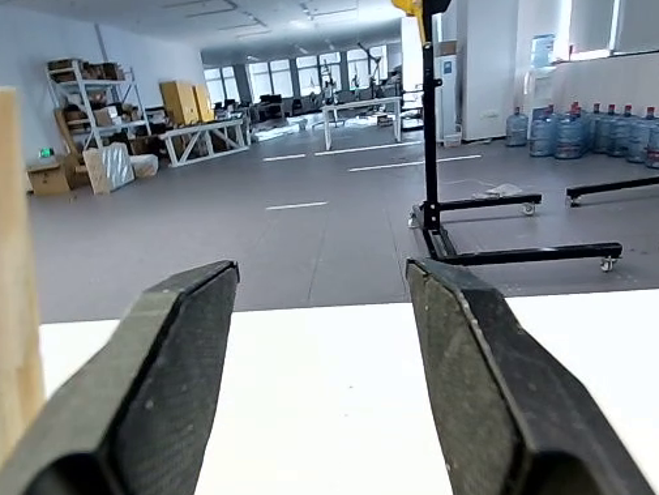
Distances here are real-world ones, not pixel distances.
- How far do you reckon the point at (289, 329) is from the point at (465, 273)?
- 13.3 inches
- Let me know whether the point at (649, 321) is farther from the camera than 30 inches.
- no
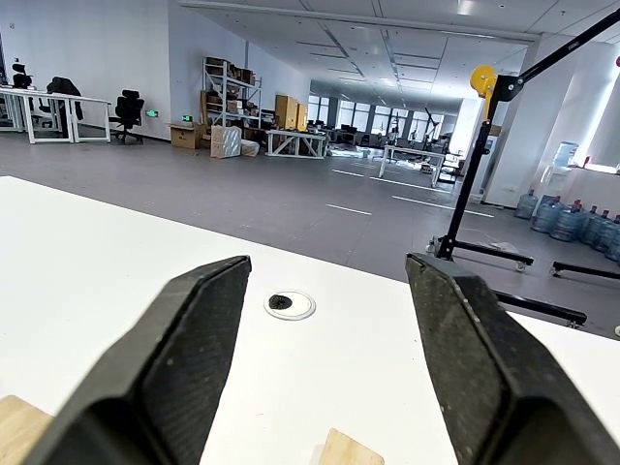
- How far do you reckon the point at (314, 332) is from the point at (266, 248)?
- 8.0 inches
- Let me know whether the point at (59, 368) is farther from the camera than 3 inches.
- yes
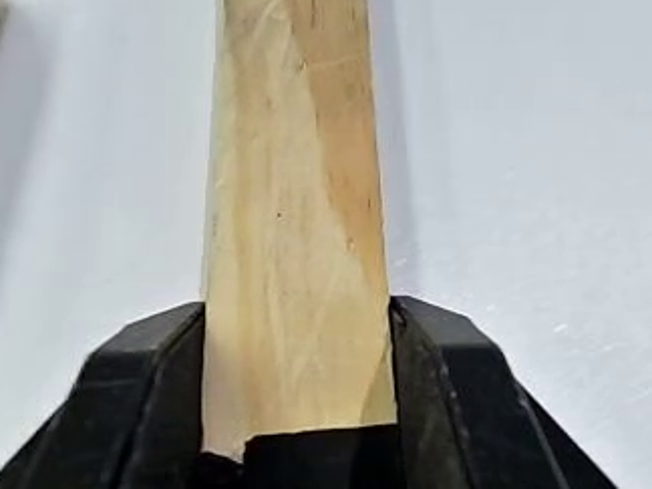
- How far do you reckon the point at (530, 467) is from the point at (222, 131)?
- 3.1 inches
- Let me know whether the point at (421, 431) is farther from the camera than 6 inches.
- no
